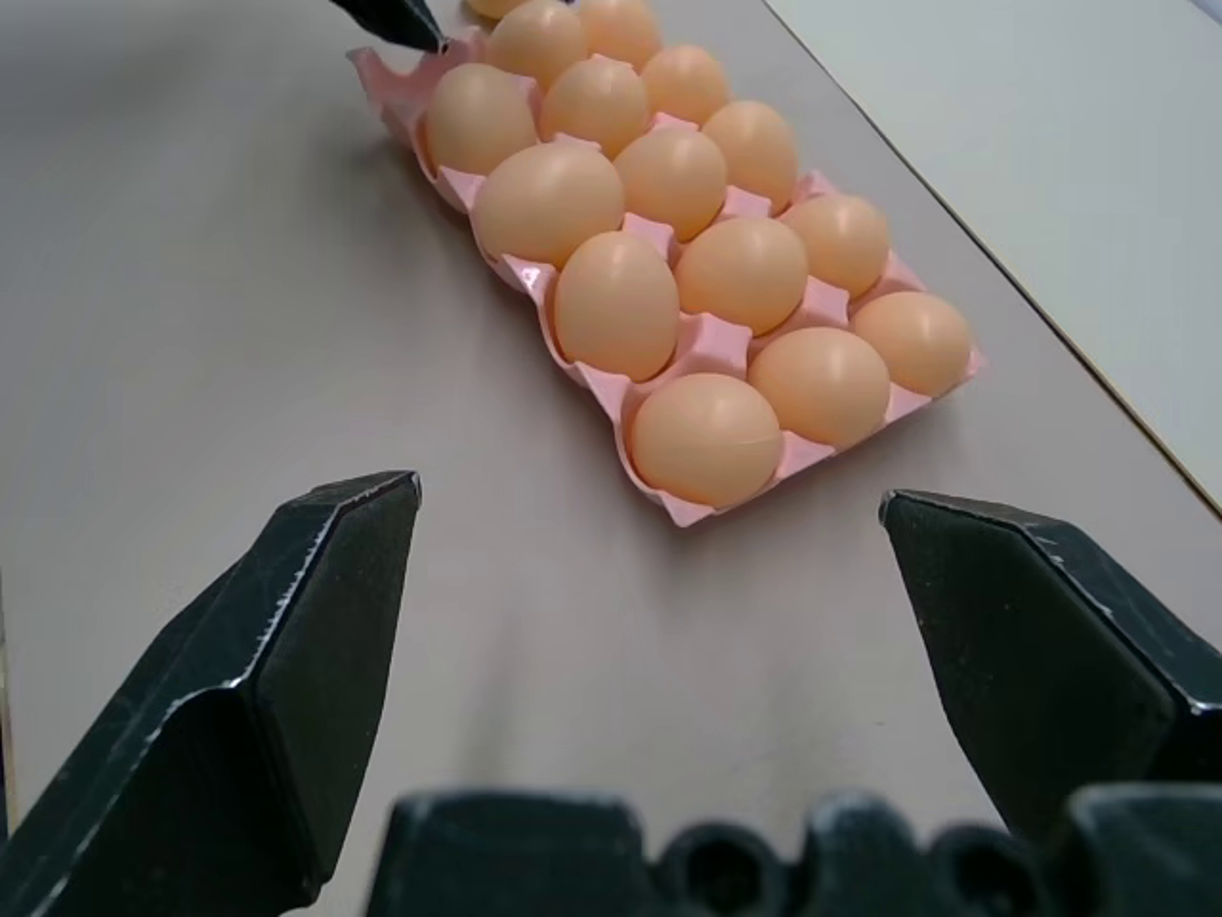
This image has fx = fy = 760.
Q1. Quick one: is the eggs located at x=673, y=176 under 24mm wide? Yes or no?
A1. no

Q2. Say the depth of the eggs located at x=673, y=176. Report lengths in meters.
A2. It's about 0.251m away.

